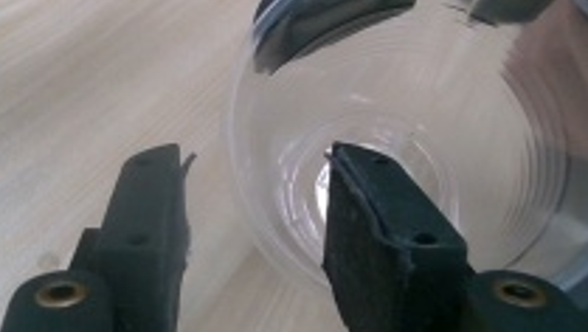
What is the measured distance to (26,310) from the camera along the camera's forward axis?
65 millimetres

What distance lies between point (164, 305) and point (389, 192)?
0.04 metres

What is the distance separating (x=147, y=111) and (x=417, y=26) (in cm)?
11.3

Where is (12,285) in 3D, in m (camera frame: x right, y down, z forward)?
(-0.076, 0.033, 0.157)

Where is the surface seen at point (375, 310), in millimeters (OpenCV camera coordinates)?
(11, 20, 86)

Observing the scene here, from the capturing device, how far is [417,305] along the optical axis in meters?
0.08

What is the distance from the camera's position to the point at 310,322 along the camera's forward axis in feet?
0.69

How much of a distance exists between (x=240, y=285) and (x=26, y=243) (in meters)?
0.07

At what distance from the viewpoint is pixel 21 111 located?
18.9 cm

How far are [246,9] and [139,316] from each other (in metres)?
0.24

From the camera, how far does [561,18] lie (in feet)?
0.44

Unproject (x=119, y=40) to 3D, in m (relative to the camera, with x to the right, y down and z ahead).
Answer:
(-0.069, -0.049, 0.233)

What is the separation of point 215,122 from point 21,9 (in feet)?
0.28

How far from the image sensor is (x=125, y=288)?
75mm

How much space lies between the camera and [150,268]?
0.08m

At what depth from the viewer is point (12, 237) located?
0.537 ft

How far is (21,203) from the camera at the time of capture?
171mm
